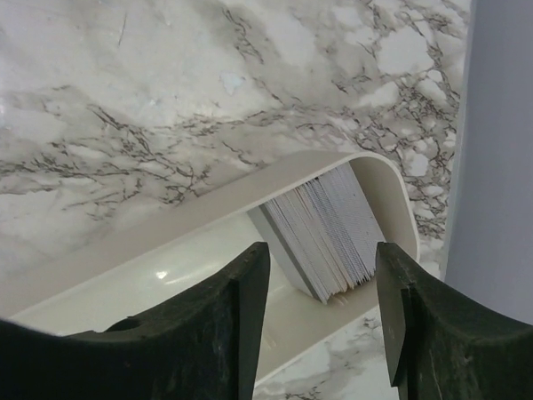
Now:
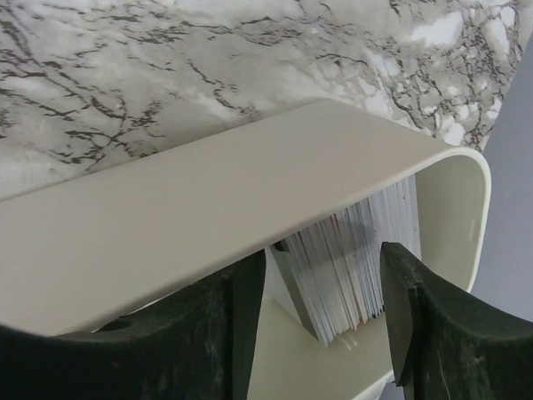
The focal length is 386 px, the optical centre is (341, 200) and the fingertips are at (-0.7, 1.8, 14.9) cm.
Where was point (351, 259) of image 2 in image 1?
[327, 236]
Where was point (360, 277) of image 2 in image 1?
[338, 252]
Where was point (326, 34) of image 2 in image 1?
[300, 113]
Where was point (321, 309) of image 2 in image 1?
[315, 275]
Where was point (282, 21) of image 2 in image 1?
[271, 111]
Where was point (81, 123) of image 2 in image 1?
[172, 181]
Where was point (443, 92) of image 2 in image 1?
[398, 133]
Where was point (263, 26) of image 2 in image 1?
[260, 116]
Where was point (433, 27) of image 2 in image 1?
[374, 94]
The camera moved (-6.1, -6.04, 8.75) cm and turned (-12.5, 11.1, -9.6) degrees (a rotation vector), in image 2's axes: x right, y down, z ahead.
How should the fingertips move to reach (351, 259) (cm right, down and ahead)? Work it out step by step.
In image 1: (327, 236)
Lens distortion: small
Corrected for the turn = (327, 236) rotated by (12.5, -11.1, 9.6) degrees = (252, 142)
Disparity in y = 142 - 259 = -117 px
Pixels from centre = 142 - 200 = -58 px
Depth = (focal length * move down - pixels from centre * move ahead) / disparity = (386 * (-6.04) - (-58) * 8.75) / (-117) = (-2331.44 - (-507.5)) / (-117) = -1823.94 / (-117) = 15.6 cm
Right of the camera = (x - centre x) * depth / focal length = (351 - 341) * 15.6 / 386 = 0.4 cm
Down from the camera = (y - centre y) * depth / focal length = (259 - 200) * 15.6 / 386 = 2.4 cm
From the fingertips = (right, down, depth) - fingertips = (0.4, 2.4, 15.6) - (-0.7, 1.8, 14.9) = (1.1, 0.6, 0.7) cm
If I closed now, would that point be between the fingertips? yes
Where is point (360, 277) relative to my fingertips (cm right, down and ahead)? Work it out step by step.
In image 1: (338, 252)
Lens distortion: small
Corrected for the turn = (338, 252) rotated by (12.5, -11.1, 9.6) degrees = (261, 160)
Disparity in y = 160 - 277 = -117 px
Pixels from centre = 160 - 200 = -40 px
Depth = (focal length * move down - pixels from centre * move ahead) / disparity = (386 * (-6.04) - (-40) * 8.75) / (-117) = (-2331.44 - (-350)) / (-117) = -1981.44 / (-117) = 16.9 cm
Right of the camera = (x - centre x) * depth / focal length = (360 - 341) * 16.9 / 386 = 0.8 cm
Down from the camera = (y - centre y) * depth / focal length = (277 - 200) * 16.9 / 386 = 3.4 cm
From the fingertips = (right, down, depth) - fingertips = (0.8, 3.4, 16.9) - (-0.7, 1.8, 14.9) = (1.5, 1.6, 2.0) cm
If I closed now, would that point be between the fingertips? no
